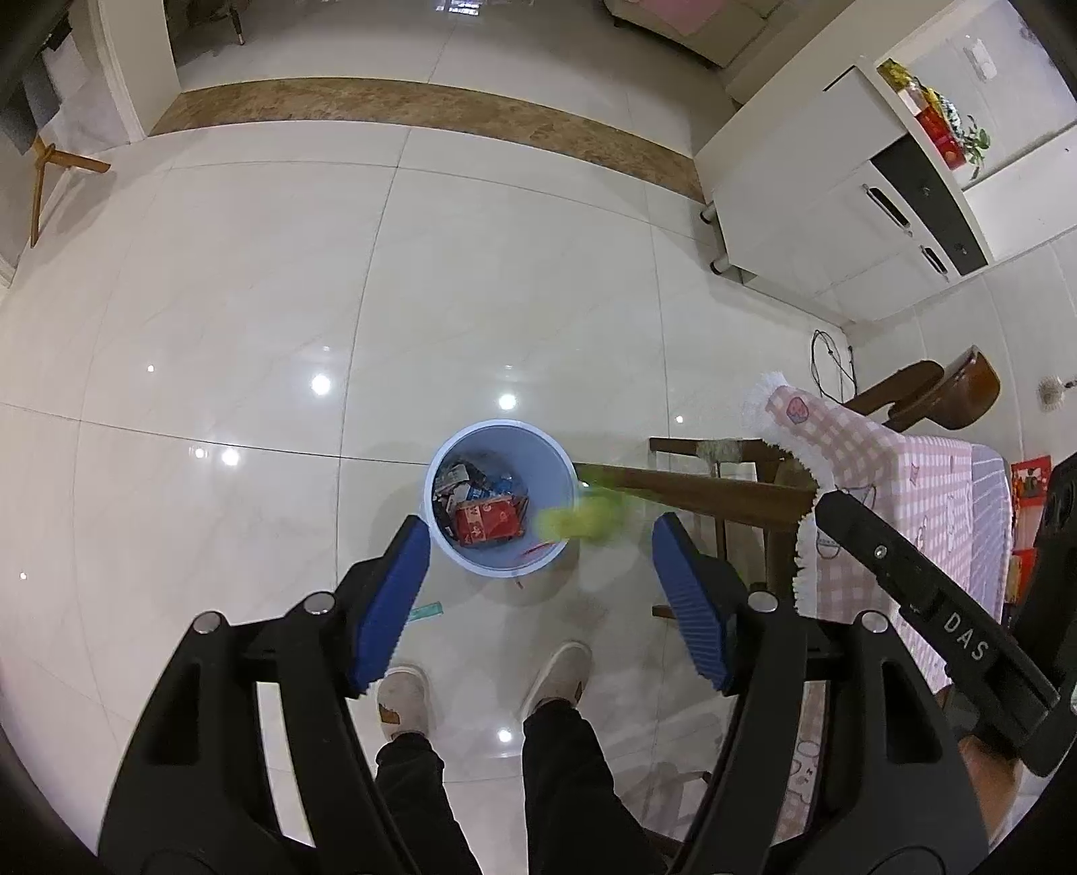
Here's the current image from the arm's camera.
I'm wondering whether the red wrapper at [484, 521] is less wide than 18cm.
yes
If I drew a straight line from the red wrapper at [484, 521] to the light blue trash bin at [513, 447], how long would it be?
15.4cm
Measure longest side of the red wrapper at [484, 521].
12.2cm
